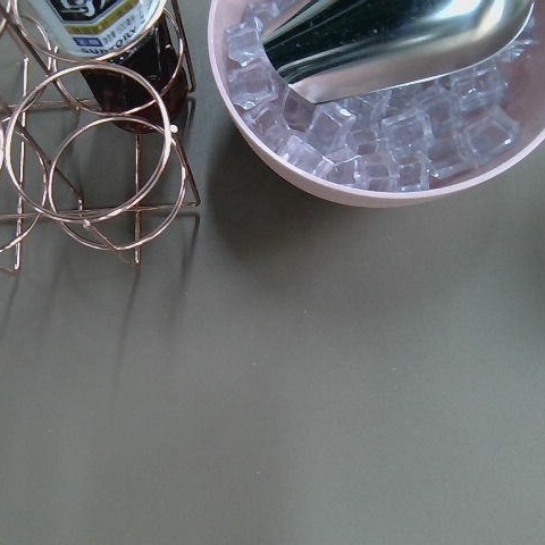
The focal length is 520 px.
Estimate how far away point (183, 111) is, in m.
0.396
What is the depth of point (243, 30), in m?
0.316
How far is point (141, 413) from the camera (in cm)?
35.7
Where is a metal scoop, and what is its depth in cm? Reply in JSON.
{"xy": [335, 50], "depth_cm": 29.7}
